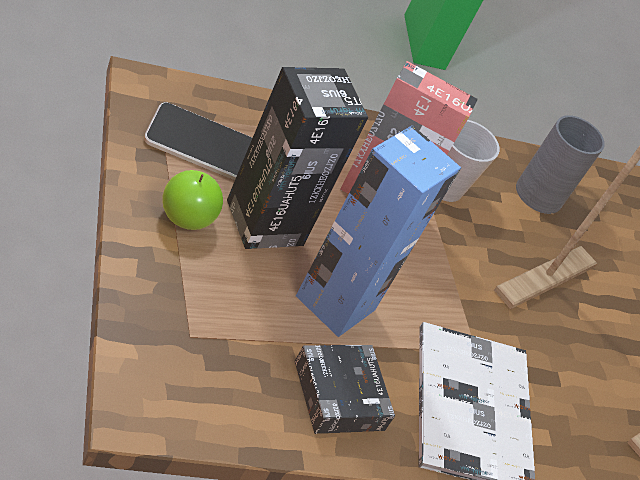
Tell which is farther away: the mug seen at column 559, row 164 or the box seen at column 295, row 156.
mug
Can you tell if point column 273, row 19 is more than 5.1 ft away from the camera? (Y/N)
Y
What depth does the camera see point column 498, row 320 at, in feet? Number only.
4.5
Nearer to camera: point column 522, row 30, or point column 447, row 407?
point column 447, row 407
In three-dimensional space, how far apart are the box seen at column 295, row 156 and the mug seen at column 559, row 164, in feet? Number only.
1.3
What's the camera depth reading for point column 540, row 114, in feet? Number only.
10.4
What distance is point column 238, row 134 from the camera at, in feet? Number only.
4.6
